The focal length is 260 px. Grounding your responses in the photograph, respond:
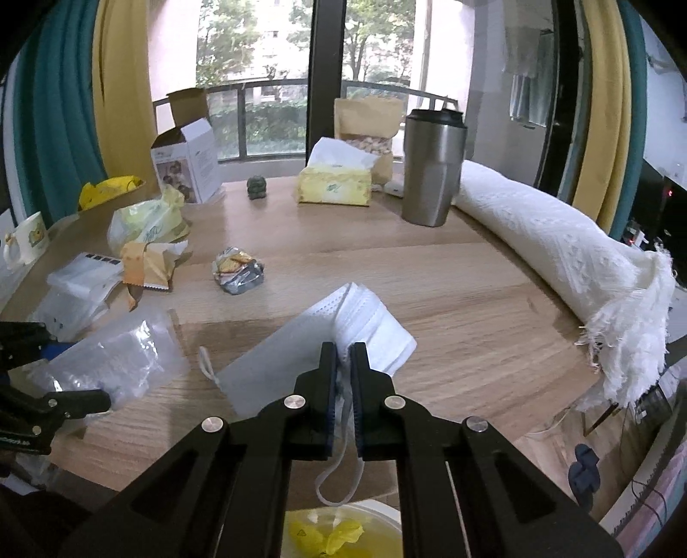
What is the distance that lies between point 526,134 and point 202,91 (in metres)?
1.879

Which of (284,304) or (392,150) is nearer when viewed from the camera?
(284,304)

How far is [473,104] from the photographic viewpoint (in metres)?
1.561

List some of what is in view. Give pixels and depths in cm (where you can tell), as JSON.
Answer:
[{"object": "yellow-lined bin", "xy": [338, 532]}, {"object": "crumpled snack wrapper", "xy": [236, 270], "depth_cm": 21.4}, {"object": "white box", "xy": [185, 163], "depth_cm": 35.3}, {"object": "white face mask", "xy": [300, 343], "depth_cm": 12.7}, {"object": "steel tumbler", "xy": [431, 168], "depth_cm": 30.8}, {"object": "wooden table", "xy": [429, 274], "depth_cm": 26.7}]

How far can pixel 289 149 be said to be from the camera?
1.893 meters

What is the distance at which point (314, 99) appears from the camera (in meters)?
0.502

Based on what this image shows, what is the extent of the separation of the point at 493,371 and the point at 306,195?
1.177ft

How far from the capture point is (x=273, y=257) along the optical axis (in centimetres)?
28.4

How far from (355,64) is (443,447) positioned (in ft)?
7.861

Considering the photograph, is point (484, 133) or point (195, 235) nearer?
point (195, 235)

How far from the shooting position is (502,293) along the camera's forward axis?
245 millimetres

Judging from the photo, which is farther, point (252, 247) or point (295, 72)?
point (295, 72)

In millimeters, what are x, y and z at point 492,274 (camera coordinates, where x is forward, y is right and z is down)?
(273, 176, -12)

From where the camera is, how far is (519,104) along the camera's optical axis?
3.575ft

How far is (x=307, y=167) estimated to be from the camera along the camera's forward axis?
0.403m

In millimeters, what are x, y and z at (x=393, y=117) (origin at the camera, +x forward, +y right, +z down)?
(442, 103, -330)

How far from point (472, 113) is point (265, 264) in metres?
2.217

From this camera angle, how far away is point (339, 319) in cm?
12.7
